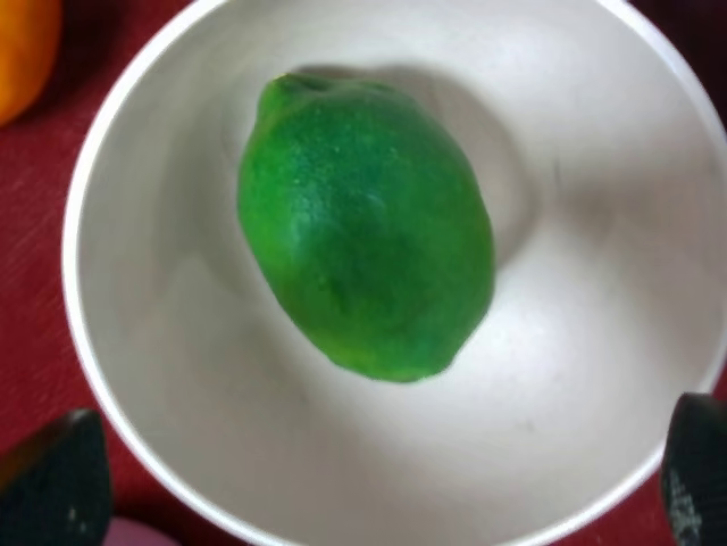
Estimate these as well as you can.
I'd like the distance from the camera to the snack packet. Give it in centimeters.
I don't see a snack packet.
Guess how far the spot at <554, 75> is from the lens. Give it in centimeters.
Close to 19.0cm.
How far is the spot at <448, 94> to the spot at <620, 222> (centimeters)?
About 6.2cm, straight-line.
Find any fruit and give the pixel.
<366, 222>
Range to the orange (centimeters)?
Estimated at 17.7cm.
At which pixel can you see the bowl, and how far away, in centimeters?
<591, 286>, 21.2cm
